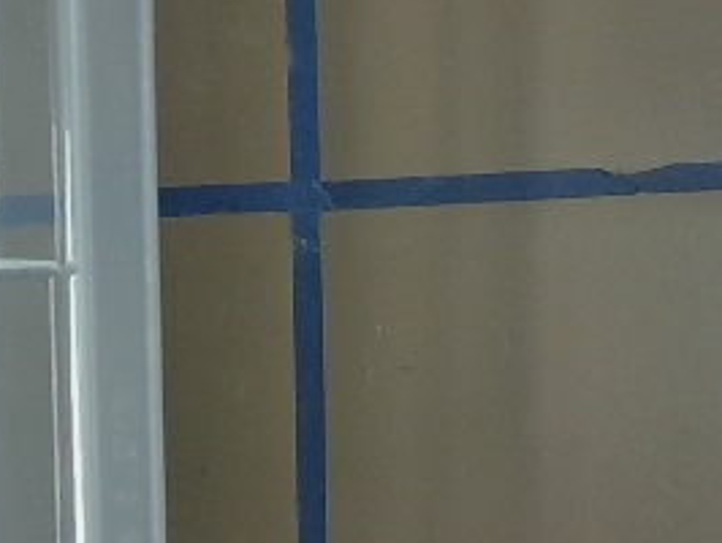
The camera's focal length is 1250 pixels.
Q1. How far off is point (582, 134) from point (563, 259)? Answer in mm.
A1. 43 mm

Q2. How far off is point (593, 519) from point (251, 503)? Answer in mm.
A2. 121 mm

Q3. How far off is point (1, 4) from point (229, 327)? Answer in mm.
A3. 129 mm

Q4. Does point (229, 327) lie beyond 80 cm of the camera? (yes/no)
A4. No

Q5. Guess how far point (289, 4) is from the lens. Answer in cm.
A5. 39.9 cm

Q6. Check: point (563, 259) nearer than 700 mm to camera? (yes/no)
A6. Yes

